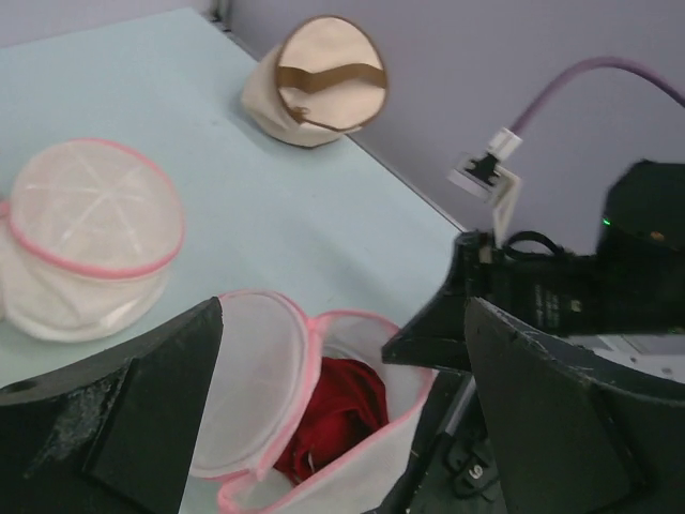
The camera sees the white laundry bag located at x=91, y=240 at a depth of 0.367 m.
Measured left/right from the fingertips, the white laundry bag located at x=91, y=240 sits 0.223 m to the left.
